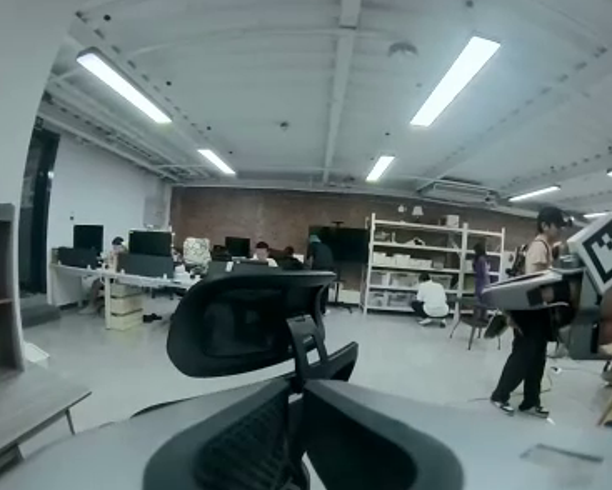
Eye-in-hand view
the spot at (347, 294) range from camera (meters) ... 5.363
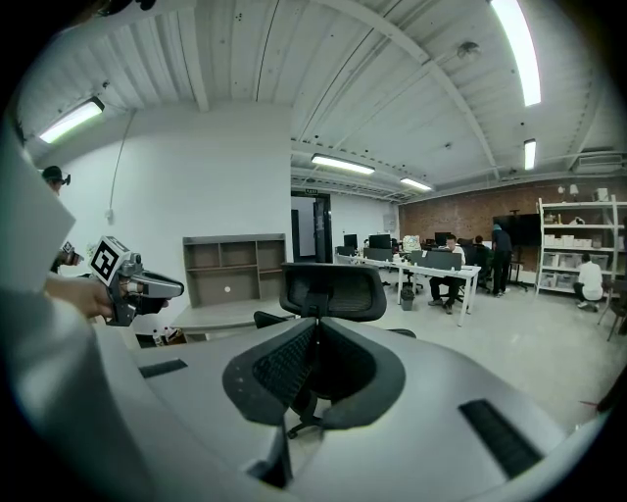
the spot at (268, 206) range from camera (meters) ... 1.395
